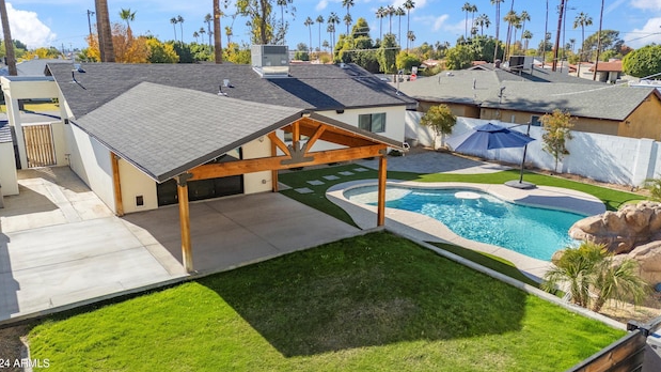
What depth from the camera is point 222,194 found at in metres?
16.6

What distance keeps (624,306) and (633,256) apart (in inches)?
62.3

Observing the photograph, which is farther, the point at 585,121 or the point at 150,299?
the point at 585,121

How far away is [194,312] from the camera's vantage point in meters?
8.65

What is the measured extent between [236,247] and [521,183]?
516 inches

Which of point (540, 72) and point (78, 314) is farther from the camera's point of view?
point (540, 72)

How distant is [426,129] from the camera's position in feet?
90.6

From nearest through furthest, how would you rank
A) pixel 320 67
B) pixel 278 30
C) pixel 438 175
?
pixel 438 175, pixel 320 67, pixel 278 30

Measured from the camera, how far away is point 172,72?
22.2 meters

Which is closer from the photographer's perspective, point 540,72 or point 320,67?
point 320,67

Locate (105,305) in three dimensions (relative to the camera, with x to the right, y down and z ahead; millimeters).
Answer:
(-4468, 2361, 8858)

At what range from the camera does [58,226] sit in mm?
13232

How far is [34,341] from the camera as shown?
25.0 ft

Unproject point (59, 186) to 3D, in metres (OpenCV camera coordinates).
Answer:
(-10.59, 0.02, 17.44)

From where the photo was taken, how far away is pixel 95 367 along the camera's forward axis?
272 inches

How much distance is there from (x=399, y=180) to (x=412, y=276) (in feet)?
33.4

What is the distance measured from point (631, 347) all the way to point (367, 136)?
7.37m

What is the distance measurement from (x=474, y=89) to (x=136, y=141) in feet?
82.9

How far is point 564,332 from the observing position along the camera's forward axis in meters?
8.20

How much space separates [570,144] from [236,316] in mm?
18444

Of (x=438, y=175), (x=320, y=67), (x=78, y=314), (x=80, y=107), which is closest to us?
(x=78, y=314)

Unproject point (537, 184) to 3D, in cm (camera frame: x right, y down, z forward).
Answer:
(899, -7, 1958)

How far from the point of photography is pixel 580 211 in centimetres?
1620
